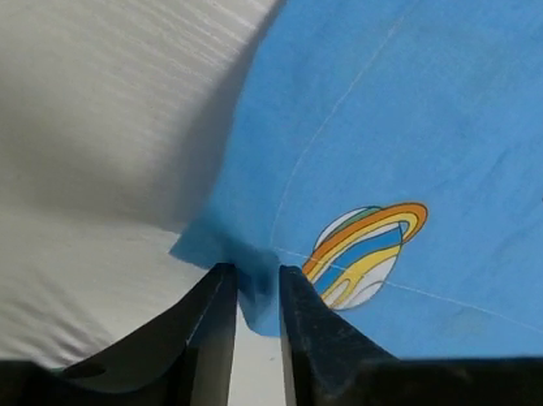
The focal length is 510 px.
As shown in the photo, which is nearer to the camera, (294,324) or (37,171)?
(294,324)

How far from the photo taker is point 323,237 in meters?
0.172

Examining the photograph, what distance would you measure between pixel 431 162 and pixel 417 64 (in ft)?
0.118

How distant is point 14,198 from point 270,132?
7.0cm

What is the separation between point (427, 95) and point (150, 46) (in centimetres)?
8.1

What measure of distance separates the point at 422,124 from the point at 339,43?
41mm

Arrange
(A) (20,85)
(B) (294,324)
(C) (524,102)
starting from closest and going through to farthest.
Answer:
(B) (294,324) → (A) (20,85) → (C) (524,102)

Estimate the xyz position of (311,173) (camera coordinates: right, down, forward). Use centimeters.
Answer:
(1.2, -0.9, 15.6)

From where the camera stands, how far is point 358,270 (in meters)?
0.187

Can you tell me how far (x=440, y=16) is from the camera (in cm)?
13.9

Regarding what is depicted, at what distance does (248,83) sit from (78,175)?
50mm

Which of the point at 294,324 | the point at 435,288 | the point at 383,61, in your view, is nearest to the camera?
the point at 294,324

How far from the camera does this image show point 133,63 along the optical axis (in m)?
0.122

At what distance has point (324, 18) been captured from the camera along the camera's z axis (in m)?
0.130

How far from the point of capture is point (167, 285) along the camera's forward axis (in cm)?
16.3

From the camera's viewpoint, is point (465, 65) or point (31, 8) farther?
point (465, 65)

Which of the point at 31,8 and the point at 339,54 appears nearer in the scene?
the point at 31,8

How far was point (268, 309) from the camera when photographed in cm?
17.8

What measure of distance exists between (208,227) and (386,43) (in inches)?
2.85

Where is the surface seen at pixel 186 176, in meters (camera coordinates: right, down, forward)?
(-0.024, -0.007, 0.143)

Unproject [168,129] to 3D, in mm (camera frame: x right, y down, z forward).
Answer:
(-27, -19, 134)

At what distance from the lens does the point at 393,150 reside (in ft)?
0.525

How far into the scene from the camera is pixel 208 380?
0.289ft
